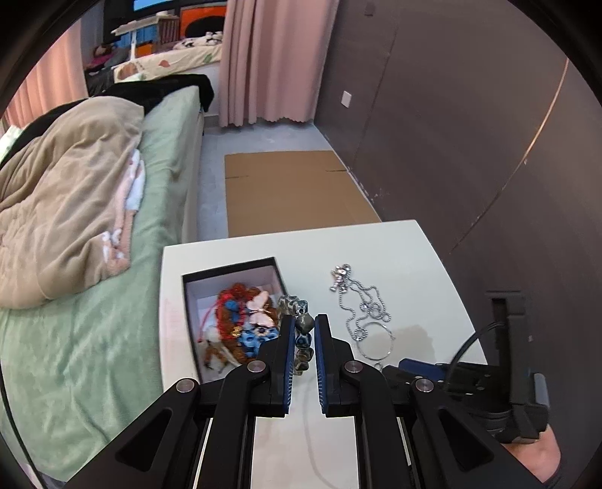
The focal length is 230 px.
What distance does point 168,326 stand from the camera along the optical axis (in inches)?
9.40

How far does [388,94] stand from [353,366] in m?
1.10

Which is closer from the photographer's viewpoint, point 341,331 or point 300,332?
point 300,332

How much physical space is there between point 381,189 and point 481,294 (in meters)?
0.65

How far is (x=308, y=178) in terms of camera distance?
3.785 feet

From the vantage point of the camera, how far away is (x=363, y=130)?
102.7 cm

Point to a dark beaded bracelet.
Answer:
[303, 327]

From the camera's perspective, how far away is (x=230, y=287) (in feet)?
0.84

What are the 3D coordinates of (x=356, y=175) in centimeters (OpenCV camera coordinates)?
(29.1, -47.4, 118.8)

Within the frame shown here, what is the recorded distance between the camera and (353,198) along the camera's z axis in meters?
1.11

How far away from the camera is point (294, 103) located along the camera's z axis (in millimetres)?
1334

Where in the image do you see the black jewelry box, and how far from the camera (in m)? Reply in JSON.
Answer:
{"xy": [230, 269], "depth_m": 0.237}

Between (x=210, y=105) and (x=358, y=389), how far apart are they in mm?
1684

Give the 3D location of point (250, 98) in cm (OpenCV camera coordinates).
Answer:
(-34.5, -105.7, 120.6)

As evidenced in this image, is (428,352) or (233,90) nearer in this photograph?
(428,352)

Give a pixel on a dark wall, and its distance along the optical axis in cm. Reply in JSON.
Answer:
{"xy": [470, 132], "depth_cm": 48.4}

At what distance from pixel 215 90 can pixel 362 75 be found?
89.4cm

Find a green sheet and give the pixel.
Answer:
(94,339)

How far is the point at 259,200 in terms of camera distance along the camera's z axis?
101.1 centimetres

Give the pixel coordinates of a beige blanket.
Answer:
(64, 211)

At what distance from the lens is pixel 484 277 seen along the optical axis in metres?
0.55
